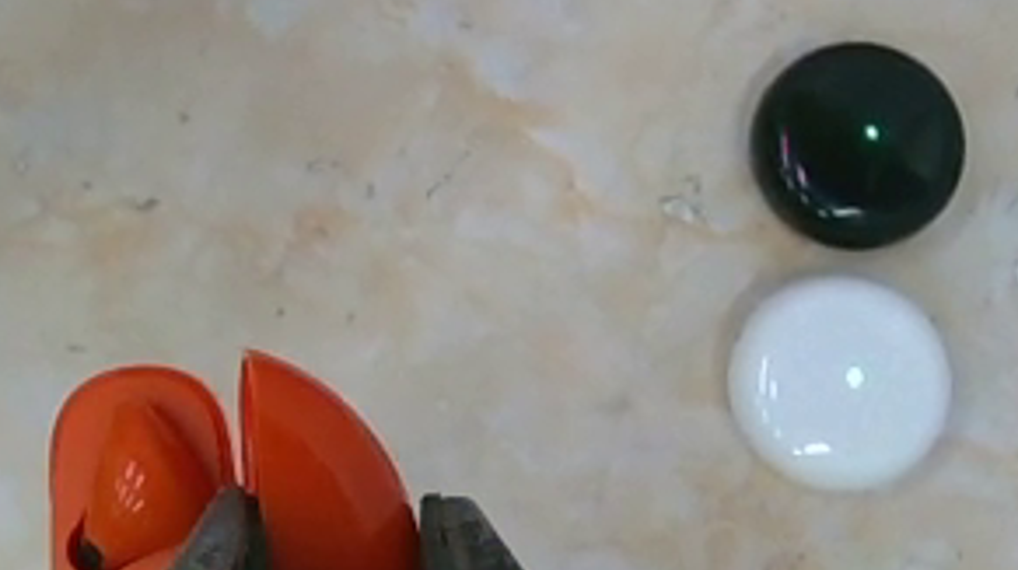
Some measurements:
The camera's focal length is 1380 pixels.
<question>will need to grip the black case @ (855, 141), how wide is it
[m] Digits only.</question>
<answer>0.048</answer>
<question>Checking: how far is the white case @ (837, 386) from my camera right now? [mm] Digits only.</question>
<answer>305</answer>
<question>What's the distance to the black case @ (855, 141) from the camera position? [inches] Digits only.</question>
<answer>12.2</answer>
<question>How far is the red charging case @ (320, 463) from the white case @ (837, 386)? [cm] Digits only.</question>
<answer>19.7</answer>
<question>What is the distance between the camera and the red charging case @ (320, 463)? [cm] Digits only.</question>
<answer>13.8</answer>
